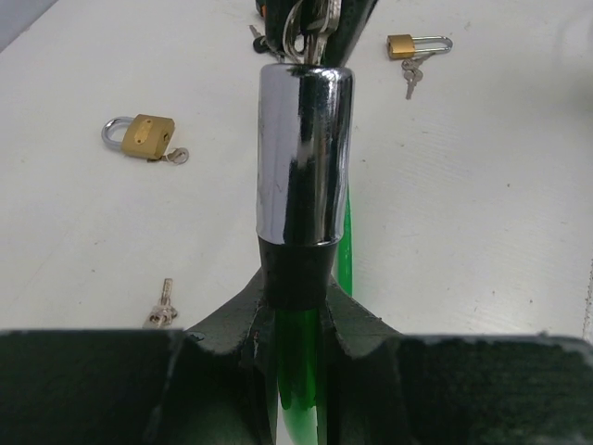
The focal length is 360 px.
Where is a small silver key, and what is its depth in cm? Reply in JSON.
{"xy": [163, 312], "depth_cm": 30.2}
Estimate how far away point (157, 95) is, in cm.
41.3
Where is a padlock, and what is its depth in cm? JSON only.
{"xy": [402, 44], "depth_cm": 40.9}
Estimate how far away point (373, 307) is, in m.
0.298
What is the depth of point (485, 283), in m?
0.300
